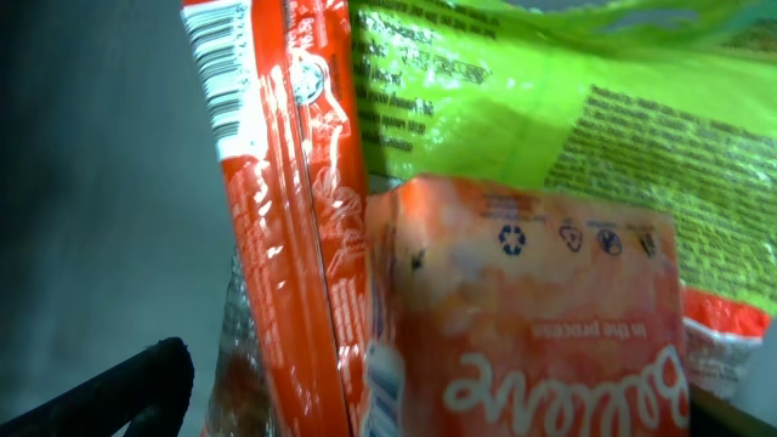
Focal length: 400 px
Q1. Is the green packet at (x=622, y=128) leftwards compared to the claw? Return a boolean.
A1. false

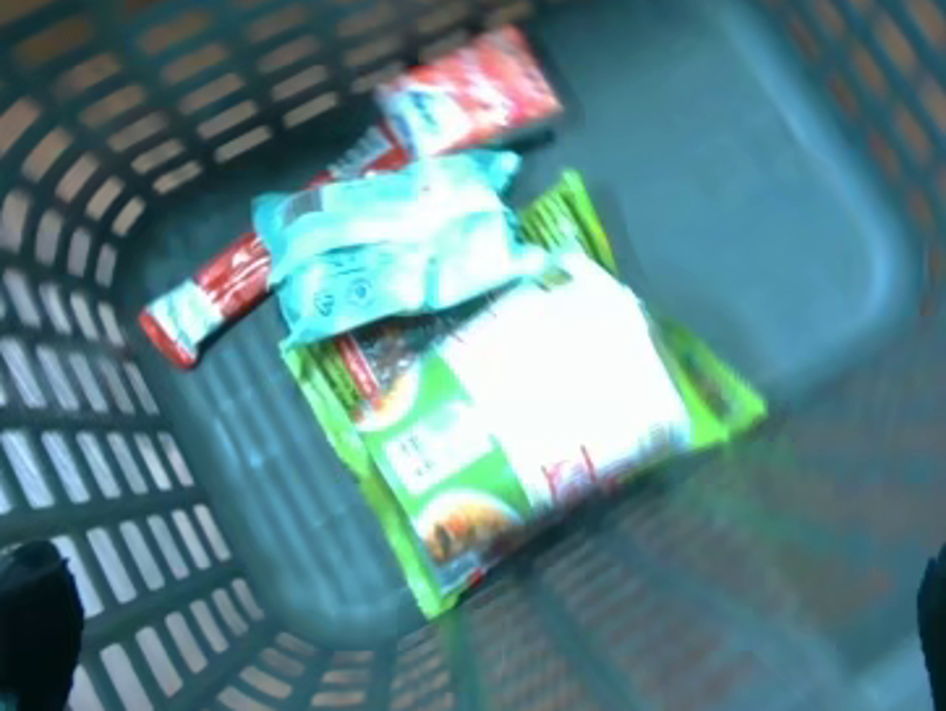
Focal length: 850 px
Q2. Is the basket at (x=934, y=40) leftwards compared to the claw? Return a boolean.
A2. false

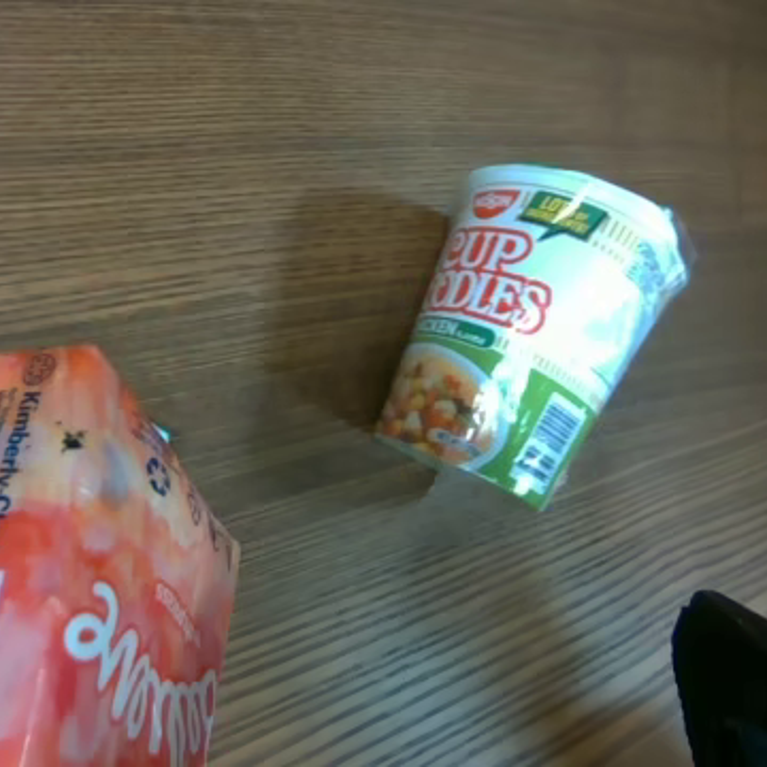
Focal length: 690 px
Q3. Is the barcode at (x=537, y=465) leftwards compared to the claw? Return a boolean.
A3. false

